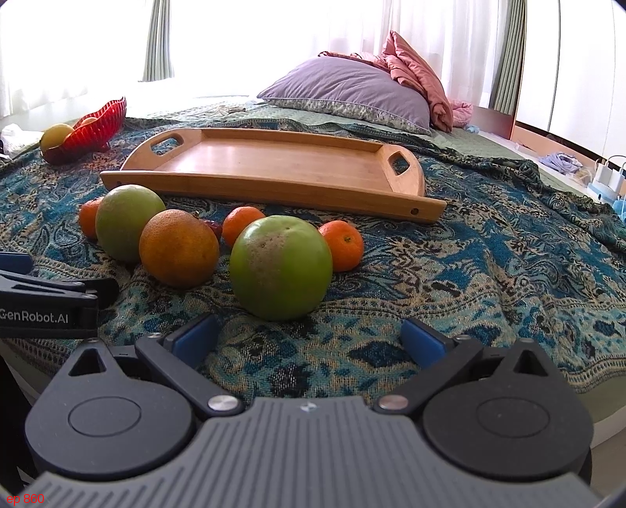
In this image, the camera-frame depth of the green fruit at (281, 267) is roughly 13.6 centimeters.
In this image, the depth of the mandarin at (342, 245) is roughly 18.9 centimeters.
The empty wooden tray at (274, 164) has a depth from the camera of 36.2 centimeters.
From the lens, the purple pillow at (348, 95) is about 92.1 centimeters away.
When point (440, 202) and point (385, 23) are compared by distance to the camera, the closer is point (440, 202).
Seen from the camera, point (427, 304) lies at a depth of 17.1 centimeters.
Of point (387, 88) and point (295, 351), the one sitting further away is point (387, 88).
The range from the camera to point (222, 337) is 14.1 centimeters.
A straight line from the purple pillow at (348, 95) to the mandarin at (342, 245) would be 91.8 centimeters long.
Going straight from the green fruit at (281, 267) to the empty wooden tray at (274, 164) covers 25.7 centimeters.
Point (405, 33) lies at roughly 130.5 centimeters from the camera.
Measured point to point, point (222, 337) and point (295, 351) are 3.8 centimeters apart.
